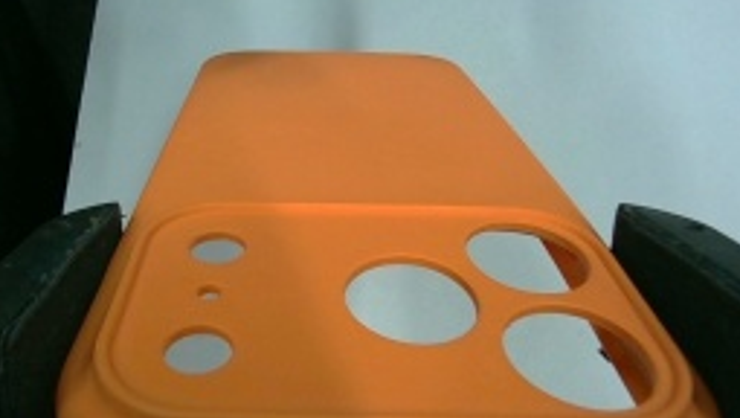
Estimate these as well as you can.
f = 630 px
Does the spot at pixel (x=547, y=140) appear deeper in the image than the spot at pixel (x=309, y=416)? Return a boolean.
true
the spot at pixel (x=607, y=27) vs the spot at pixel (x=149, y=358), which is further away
the spot at pixel (x=607, y=27)
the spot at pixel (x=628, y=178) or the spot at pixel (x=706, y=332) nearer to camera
the spot at pixel (x=706, y=332)
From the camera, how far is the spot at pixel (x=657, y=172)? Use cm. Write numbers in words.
twenty-eight centimetres
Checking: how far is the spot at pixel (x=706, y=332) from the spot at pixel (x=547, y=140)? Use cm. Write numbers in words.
twenty-one centimetres
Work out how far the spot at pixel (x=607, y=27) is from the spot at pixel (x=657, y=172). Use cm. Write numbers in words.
seven centimetres
